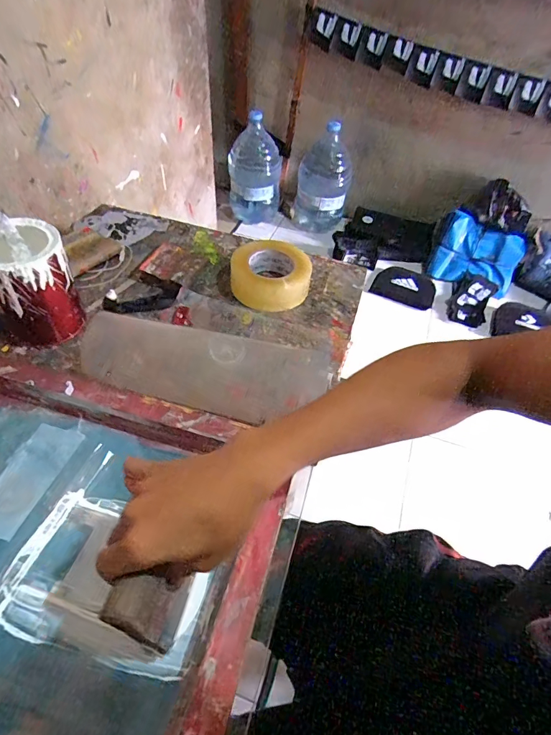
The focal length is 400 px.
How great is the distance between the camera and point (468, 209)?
1.631m

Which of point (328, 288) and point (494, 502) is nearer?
point (328, 288)

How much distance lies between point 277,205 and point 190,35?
3.213ft

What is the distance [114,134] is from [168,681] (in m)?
0.897

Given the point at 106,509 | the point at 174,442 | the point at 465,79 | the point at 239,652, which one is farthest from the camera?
the point at 465,79

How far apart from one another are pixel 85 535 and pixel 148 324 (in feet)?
0.837

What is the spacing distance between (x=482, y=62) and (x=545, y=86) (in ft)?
0.733

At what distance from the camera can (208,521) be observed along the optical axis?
10.42 inches

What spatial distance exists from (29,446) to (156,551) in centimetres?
29.4

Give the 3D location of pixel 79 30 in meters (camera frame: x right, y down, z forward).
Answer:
(-0.320, -0.550, 0.649)

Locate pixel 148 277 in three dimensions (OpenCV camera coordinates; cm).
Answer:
(-21.0, -14.9, 65.6)

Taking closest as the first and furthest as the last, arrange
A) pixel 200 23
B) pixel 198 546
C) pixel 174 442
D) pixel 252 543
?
1. pixel 198 546
2. pixel 252 543
3. pixel 174 442
4. pixel 200 23

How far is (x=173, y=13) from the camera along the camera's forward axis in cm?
84.8

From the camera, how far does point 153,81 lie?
0.857 metres

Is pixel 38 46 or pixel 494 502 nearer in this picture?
pixel 38 46

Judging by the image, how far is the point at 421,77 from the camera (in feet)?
4.716

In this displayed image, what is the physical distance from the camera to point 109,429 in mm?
484

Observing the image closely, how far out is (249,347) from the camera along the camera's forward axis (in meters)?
0.549

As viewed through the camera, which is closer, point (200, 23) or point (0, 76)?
point (0, 76)

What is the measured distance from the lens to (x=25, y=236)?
524mm

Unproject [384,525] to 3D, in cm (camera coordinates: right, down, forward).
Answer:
(36.8, 53.3, 134.1)

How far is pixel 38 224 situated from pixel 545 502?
54.39 inches

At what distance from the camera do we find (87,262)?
65.8cm
